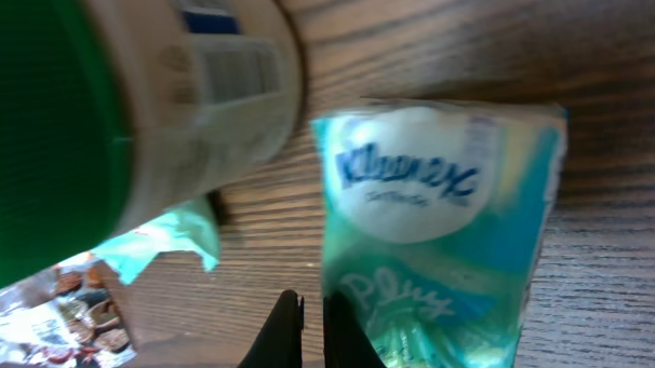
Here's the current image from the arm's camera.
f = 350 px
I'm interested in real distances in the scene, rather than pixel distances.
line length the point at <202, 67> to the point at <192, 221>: 7.6 cm
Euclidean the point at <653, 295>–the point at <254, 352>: 9.4 cm
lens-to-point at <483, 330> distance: 7.4 cm
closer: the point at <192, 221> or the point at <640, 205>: the point at <640, 205>
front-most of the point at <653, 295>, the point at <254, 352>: the point at <254, 352>
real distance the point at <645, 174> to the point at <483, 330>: 5.0 cm
